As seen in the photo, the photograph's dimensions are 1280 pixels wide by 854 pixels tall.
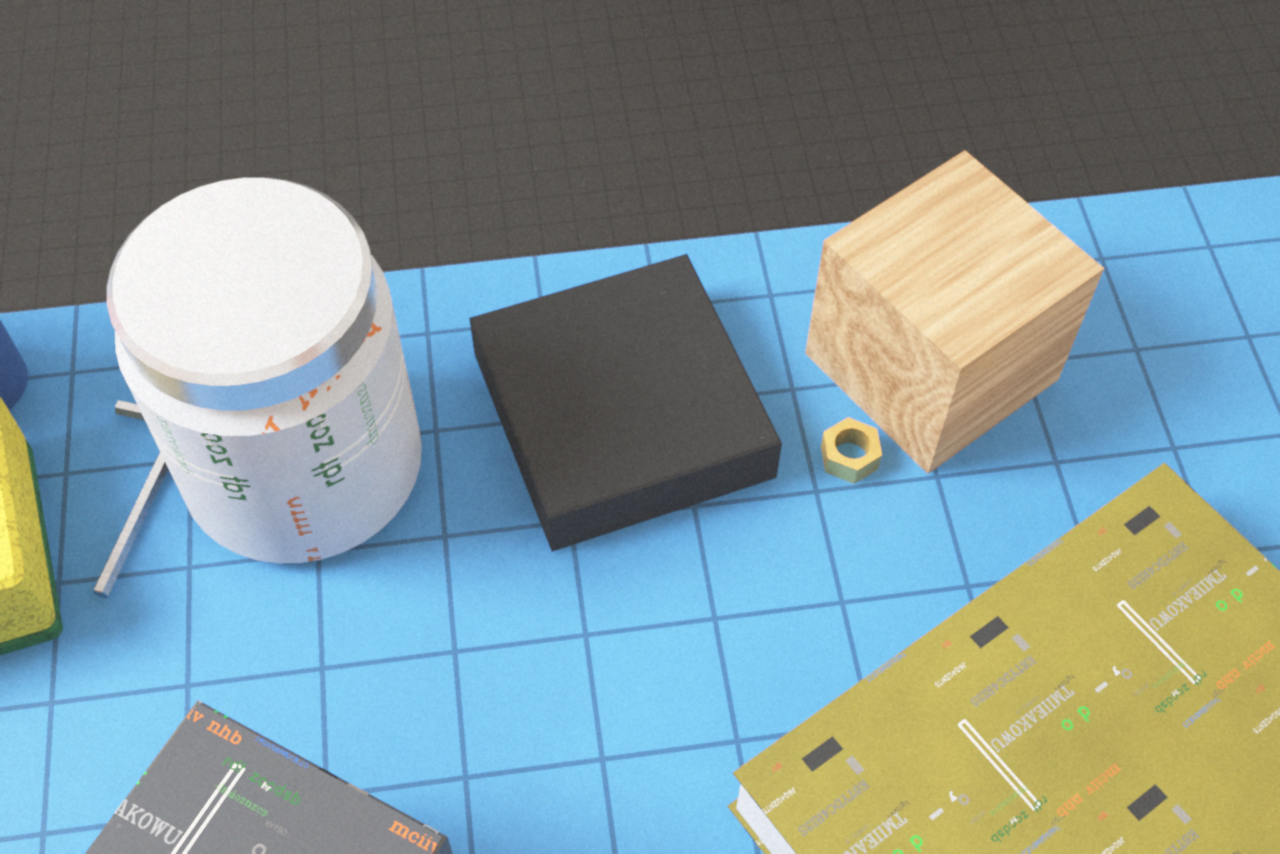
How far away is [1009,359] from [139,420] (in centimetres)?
26.0

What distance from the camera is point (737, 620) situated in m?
0.442

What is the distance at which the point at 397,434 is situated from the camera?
430 mm

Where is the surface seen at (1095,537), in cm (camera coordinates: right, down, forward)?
(12.4, 3.0, 42.7)

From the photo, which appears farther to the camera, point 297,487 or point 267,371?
point 297,487

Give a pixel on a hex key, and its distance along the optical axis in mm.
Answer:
(135, 513), 454 mm

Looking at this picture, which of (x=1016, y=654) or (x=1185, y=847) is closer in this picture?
(x=1185, y=847)

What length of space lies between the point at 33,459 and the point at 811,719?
24.3 cm

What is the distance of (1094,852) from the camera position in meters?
0.381

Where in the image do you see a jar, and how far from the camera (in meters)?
(268, 367), 0.373 meters

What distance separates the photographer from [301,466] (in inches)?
15.89

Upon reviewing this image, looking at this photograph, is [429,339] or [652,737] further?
[429,339]

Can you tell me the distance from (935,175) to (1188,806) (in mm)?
188

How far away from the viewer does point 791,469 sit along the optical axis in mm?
468

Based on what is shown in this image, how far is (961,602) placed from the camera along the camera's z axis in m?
0.445

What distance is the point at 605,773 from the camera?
418 mm

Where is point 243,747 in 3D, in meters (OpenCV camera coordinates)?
(-0.086, 0.069, 0.338)

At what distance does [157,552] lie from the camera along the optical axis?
45.2 cm

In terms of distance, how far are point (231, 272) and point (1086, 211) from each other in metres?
0.286
